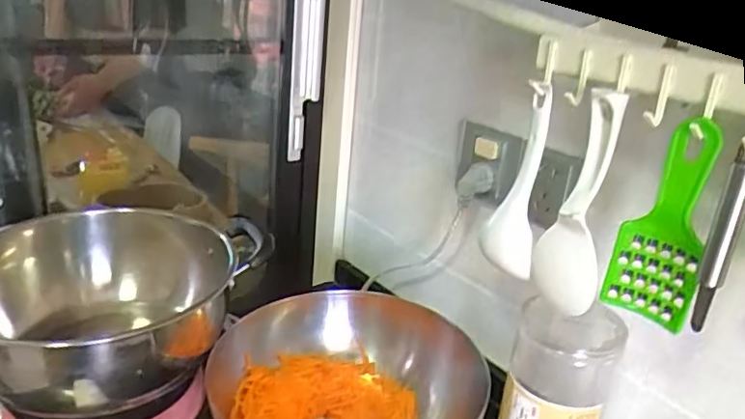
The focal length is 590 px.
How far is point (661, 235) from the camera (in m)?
0.446
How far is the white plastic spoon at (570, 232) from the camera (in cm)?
49.7
